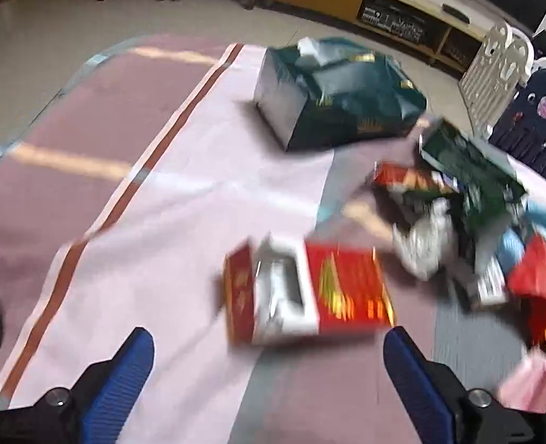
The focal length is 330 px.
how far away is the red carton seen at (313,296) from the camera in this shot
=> The red carton seen at (313,296) has a depth from the camera of 18cm.
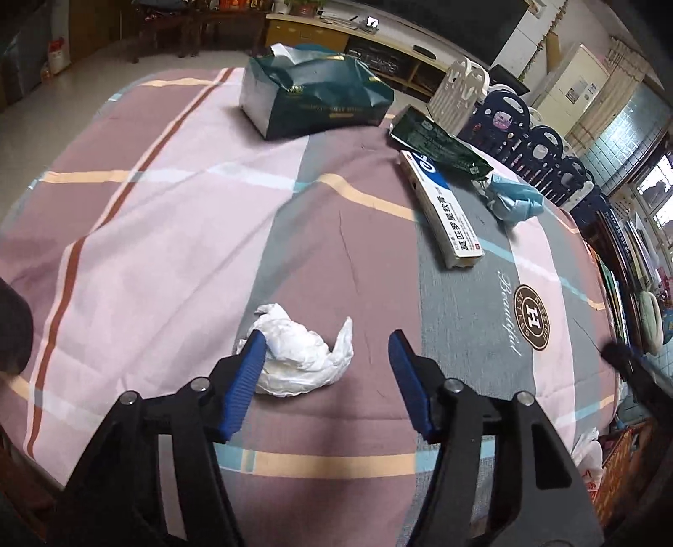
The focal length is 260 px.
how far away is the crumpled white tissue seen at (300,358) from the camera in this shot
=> The crumpled white tissue seen at (300,358) has a depth from the camera of 12cm.
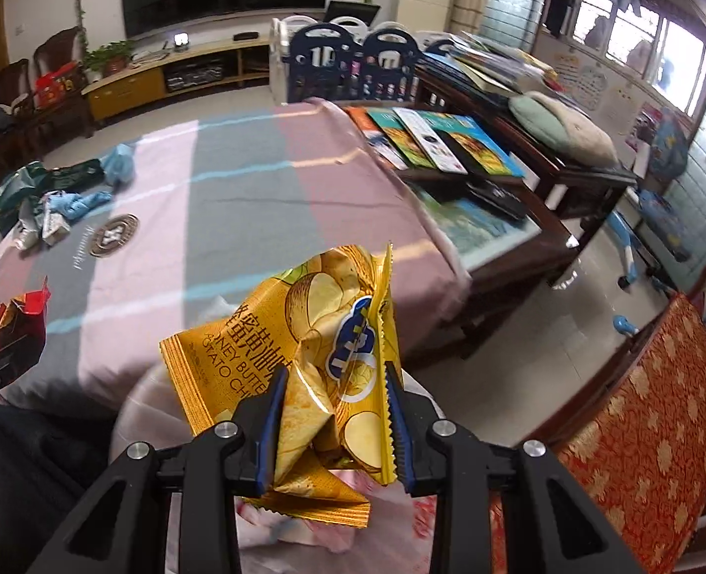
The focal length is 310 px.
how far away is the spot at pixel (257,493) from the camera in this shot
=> The spot at pixel (257,493) has a depth from the camera of 6cm.
